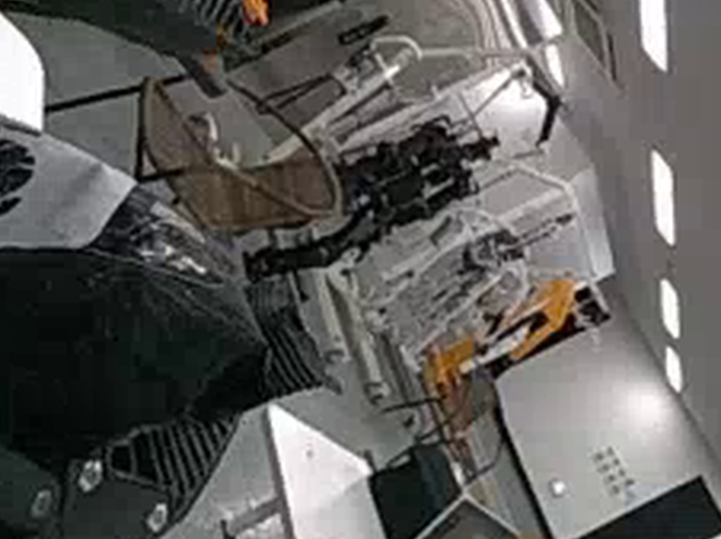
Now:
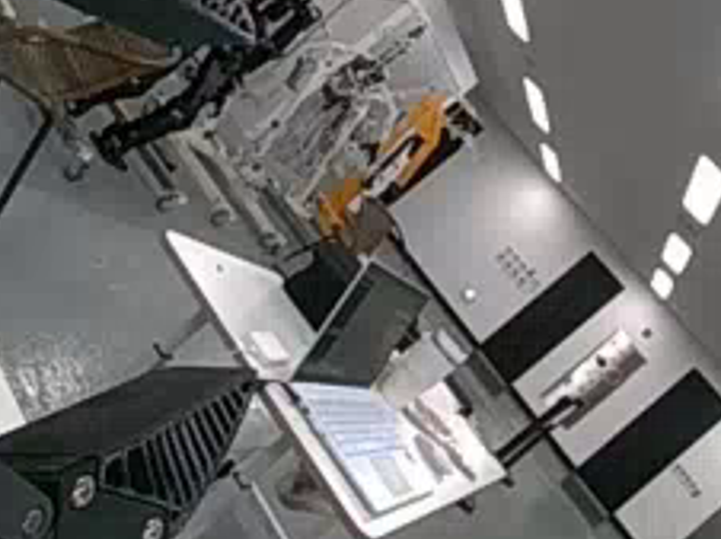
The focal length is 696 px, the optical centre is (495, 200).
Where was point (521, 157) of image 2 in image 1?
[643, 356]
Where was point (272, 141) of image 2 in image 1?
[403, 290]
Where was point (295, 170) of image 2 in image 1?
[416, 322]
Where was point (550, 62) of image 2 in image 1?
[692, 270]
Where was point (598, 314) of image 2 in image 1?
out of view
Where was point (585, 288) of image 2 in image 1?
[686, 516]
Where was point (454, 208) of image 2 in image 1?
[563, 394]
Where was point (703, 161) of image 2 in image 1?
out of view
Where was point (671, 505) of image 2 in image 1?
out of view
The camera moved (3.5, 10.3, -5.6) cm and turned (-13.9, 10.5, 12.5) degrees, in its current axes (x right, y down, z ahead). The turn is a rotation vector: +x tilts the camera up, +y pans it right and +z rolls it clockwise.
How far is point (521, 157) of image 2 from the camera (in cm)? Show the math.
In image 1: (643, 356)
Lens distortion: small
Corrected for the turn = (643, 356) rotated by (13.9, -10.5, -12.5) degrees = (523, 163)
Parallax in y = 163 - 157 = 6 px, too small to triangulate
Estimated depth ≈ 903.7 cm
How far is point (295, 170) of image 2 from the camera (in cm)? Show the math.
In image 1: (416, 322)
Lens distortion: small
Corrected for the turn = (416, 322) rotated by (13.9, -10.5, -12.5) degrees = (296, 183)
Parallax in y = 183 - 170 = 13 px
Pixels from centre = 183 - 200 = -17 px
Depth = (focal length · move down - pixels from centre · move ahead) / parallax = (696 · 10.3 - (-17) · (-5.6)) / 13 = (7168.8 - 95.2) / 13 = 7073.6 / 13 = 544.1 cm
